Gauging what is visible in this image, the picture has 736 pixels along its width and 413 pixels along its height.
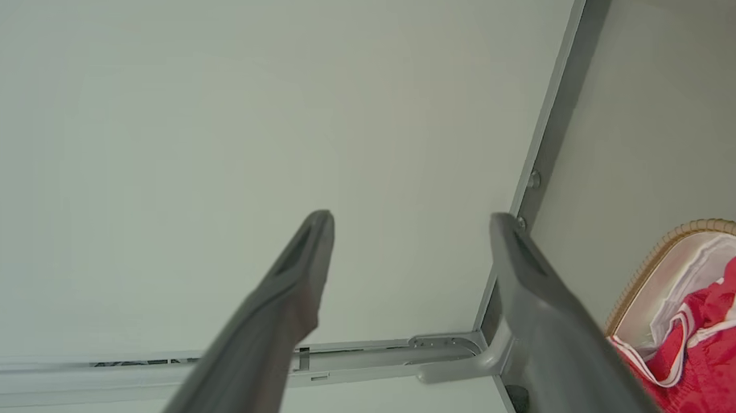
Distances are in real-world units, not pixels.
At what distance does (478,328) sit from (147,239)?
751mm

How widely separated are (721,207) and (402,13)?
49.5cm

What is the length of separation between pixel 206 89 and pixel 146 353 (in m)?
0.59

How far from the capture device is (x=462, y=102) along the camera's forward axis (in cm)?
66.1

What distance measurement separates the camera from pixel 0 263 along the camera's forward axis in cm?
70.1

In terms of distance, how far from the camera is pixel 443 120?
676mm

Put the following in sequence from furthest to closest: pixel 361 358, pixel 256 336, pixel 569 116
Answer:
pixel 361 358, pixel 569 116, pixel 256 336

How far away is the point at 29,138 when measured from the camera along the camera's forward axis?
601mm

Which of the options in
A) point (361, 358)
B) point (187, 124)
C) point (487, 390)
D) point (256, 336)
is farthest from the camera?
point (361, 358)

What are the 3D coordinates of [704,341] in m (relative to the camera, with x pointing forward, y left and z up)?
(0.348, -0.319, -0.129)

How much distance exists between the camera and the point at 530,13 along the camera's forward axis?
1.946 ft

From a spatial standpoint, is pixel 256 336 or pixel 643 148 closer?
pixel 256 336

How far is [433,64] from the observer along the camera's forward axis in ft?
2.04

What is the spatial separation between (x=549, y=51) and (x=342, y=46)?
13.62 inches

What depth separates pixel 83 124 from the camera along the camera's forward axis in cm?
60.4

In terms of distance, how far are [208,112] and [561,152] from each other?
2.106 ft

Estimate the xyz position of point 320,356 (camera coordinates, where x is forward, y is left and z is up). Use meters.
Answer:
(0.925, 0.106, -0.343)

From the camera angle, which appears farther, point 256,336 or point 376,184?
point 376,184

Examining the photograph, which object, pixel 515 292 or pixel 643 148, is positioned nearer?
pixel 515 292

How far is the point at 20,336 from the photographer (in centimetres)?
79.1

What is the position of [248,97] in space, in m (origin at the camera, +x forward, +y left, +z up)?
(0.621, 0.184, 0.170)

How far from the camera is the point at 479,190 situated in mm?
762

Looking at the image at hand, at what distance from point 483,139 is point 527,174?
0.13m
